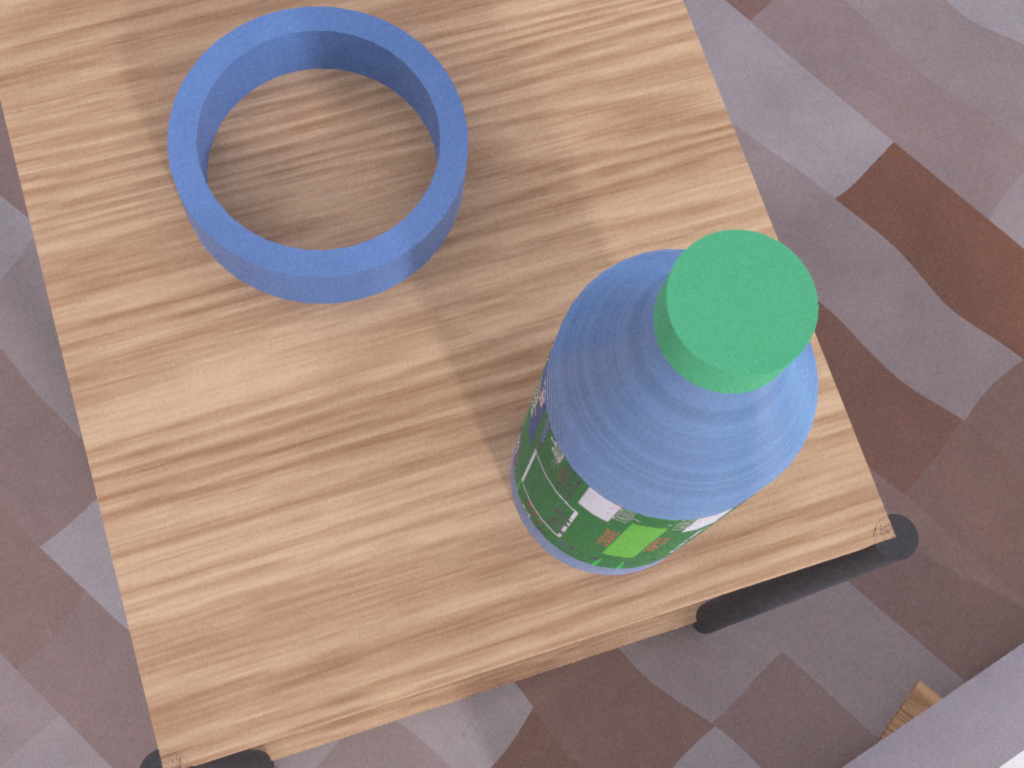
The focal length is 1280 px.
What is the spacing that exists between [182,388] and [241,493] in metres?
0.039

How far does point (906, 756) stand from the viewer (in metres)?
0.586

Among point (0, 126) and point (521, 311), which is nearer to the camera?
point (521, 311)

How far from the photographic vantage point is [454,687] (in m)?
0.630

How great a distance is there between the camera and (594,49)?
0.448m

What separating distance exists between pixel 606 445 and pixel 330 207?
17.7cm

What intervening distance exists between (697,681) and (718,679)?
0.011m

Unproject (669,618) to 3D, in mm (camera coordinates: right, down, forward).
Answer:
(80, 119, 649)

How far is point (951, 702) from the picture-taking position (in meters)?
0.637

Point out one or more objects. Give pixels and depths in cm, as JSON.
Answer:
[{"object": "bottle", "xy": [667, 400], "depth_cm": 26.7}]

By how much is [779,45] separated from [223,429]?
1.596ft

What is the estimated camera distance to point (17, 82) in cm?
42.6

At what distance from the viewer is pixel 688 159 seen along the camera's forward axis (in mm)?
439

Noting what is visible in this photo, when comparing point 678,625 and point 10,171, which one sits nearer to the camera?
point 678,625

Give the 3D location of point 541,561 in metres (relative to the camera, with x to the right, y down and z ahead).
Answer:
(0.009, 0.055, 0.397)

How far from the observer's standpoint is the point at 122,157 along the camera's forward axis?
0.422 meters

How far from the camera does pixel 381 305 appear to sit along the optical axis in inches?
16.35

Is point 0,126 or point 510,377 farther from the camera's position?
point 0,126
